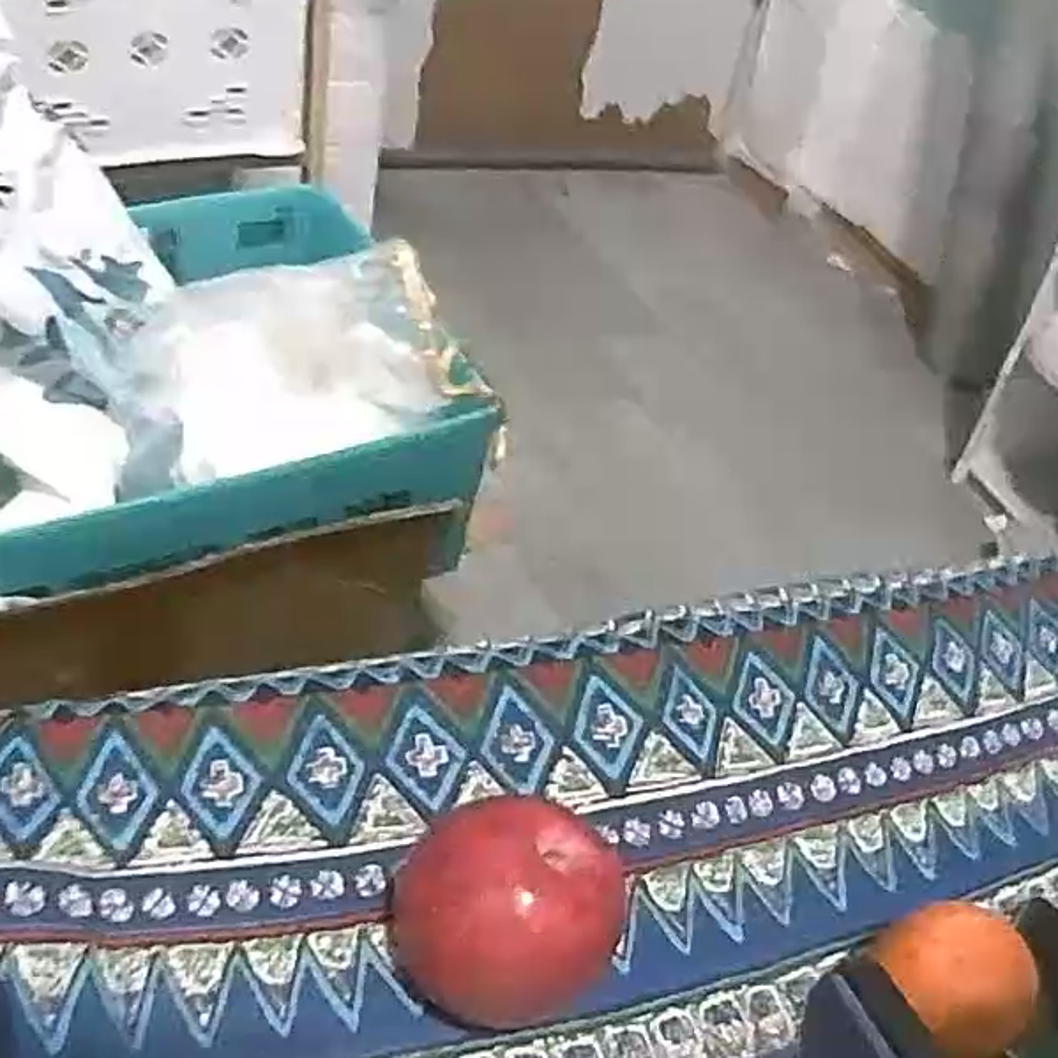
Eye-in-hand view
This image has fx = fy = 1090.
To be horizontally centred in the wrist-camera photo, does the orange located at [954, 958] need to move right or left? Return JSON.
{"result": "left"}

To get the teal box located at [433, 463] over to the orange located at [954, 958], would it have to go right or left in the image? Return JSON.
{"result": "right"}

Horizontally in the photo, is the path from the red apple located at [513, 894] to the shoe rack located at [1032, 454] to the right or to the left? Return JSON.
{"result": "right"}

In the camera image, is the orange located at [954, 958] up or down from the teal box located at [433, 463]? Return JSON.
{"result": "down"}

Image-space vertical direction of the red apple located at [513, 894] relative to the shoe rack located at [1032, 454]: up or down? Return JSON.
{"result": "down"}

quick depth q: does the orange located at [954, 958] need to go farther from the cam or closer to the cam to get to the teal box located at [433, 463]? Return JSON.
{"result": "farther"}

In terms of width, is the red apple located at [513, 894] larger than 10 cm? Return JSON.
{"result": false}

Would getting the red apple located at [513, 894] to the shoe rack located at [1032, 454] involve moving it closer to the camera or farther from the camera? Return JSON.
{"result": "farther"}

